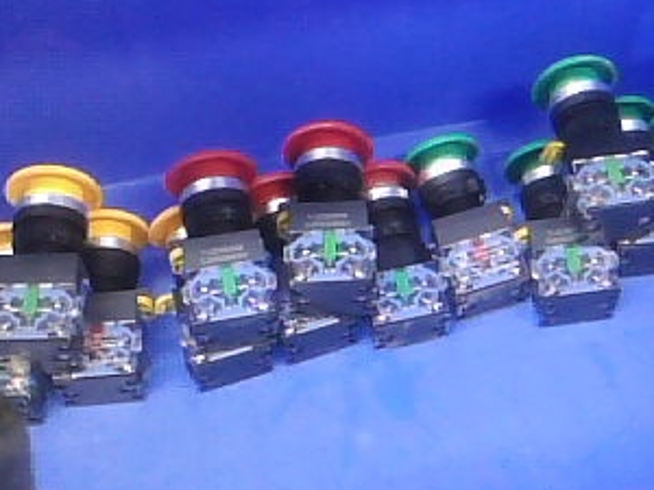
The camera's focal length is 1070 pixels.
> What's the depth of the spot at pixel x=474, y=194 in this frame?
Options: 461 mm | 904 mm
461 mm
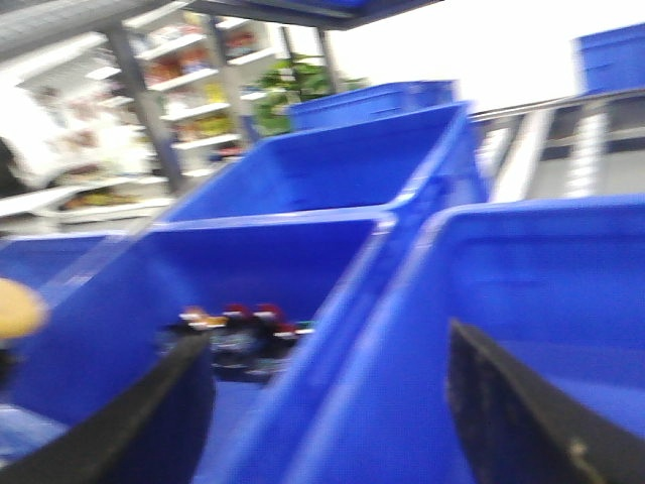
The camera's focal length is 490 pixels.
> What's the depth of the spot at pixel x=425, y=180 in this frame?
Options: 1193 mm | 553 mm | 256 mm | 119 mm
553 mm
